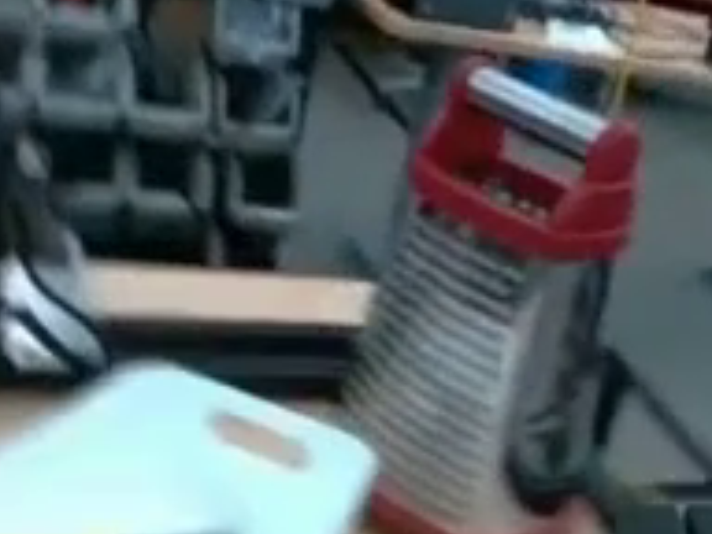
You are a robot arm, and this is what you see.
Q1. Compared with the spot at (150, 57), is the spot at (176, 394) farther from the camera?
(A) Yes
(B) No
A1. B

Q2. Compared with the spot at (87, 357), is the spot at (558, 187) farther from the camera?
(A) No
(B) Yes
A2. A

Q3. Based on this photo, what's the distance between the spot at (168, 202) and the spot at (142, 90)?
(A) 0.2 meters
(B) 0.1 meters
A3. A

Q4. camera to the spot at (265, 179) distance pls
(A) 0.5 meters
(B) 0.8 meters
(C) 2.5 meters
(D) 1.4 meters
A4. C

Q5. Estimate the camera's range to the spot at (168, 202).
(A) 2.5 meters
(B) 4.0 meters
(C) 6.6 meters
(D) 10.7 meters
A5. A

